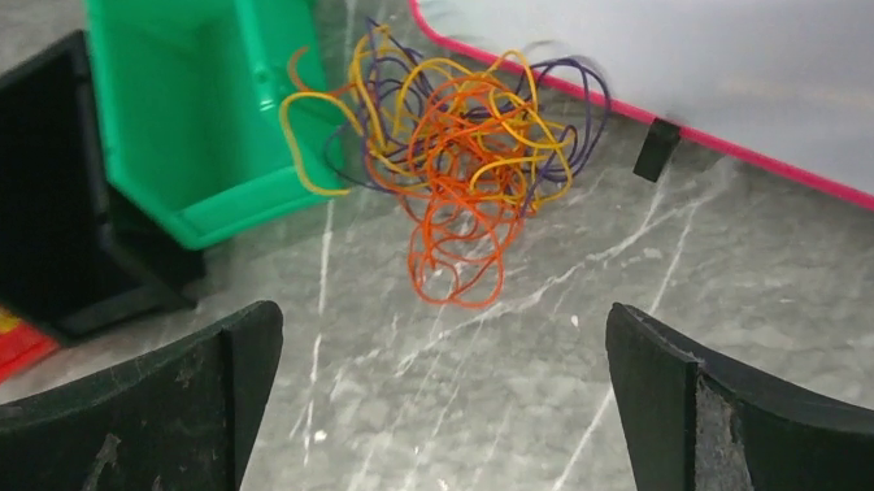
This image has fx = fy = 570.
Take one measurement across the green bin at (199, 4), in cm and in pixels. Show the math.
Actual size ~ 13.4 cm
Edges: (97, 101), (325, 78)
Size in the image = sqrt((325 - 97)**2 + (101 - 78)**2) = 229 px
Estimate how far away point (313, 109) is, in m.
0.33
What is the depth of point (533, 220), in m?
0.32
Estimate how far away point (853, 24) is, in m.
0.21
